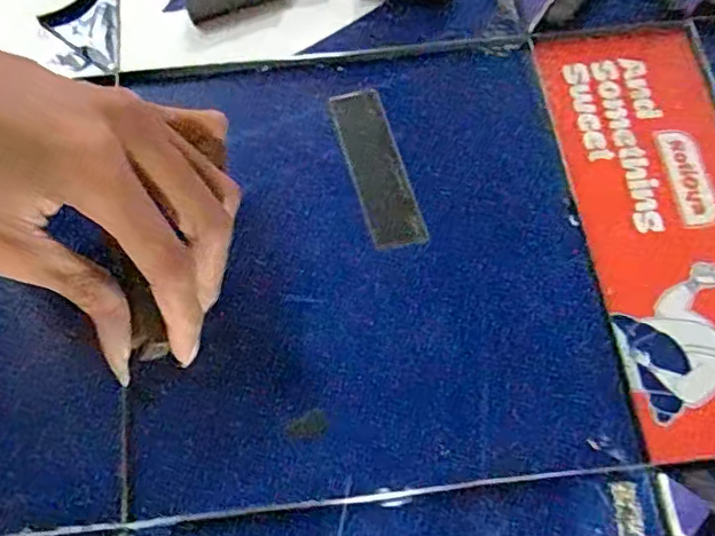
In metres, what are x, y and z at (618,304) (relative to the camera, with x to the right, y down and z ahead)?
(0.107, 0.015, 0.285)

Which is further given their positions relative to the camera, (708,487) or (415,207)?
(415,207)

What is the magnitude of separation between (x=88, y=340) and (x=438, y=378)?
0.148m

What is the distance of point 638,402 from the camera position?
0.272 metres

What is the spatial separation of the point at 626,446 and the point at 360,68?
0.648ft

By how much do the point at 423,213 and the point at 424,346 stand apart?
59mm

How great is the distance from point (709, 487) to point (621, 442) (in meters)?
0.032

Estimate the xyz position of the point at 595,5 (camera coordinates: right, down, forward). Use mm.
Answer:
(114, -128, 328)

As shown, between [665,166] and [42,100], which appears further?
[665,166]

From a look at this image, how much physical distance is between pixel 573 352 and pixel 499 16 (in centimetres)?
16.7

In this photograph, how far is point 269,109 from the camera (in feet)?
0.996

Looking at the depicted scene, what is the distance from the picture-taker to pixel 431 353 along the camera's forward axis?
0.938ft

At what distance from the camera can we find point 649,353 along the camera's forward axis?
0.278 metres

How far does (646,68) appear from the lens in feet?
1.065

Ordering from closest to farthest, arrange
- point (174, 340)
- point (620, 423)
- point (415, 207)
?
1. point (174, 340)
2. point (620, 423)
3. point (415, 207)

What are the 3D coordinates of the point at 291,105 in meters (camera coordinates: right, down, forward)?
(-0.032, -0.076, 0.304)

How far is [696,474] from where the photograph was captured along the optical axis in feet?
0.839

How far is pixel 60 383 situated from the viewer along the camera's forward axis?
258 mm

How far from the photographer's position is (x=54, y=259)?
227 millimetres

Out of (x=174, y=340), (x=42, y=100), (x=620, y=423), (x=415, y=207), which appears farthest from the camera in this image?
(x=415, y=207)

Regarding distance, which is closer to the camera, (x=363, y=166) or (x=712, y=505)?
(x=712, y=505)

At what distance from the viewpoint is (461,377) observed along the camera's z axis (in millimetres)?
282

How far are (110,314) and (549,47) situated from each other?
237 millimetres
